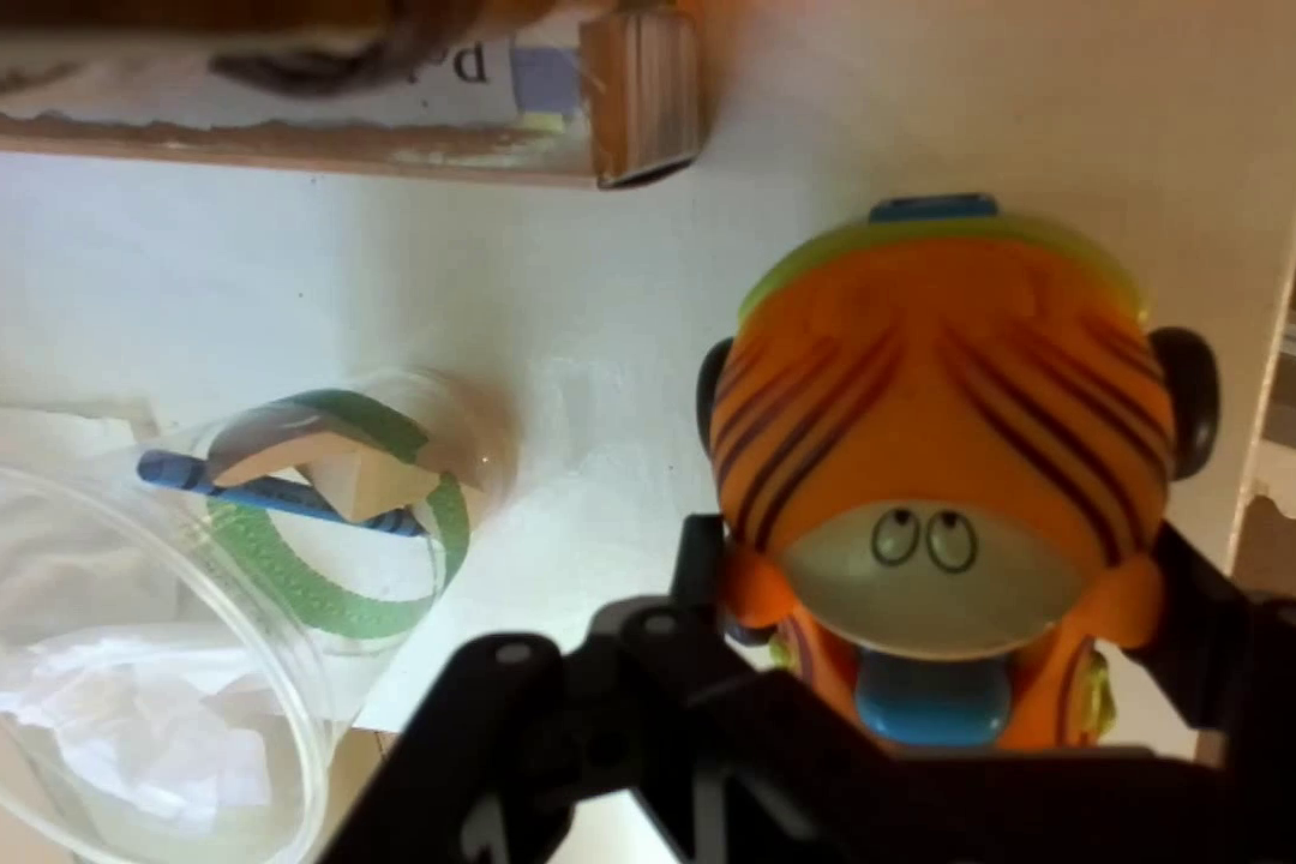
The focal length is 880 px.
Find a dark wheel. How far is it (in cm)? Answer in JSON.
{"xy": [1191, 402], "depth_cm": 15.2}
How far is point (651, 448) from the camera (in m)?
0.236
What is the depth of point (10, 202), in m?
0.253
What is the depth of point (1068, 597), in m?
0.134
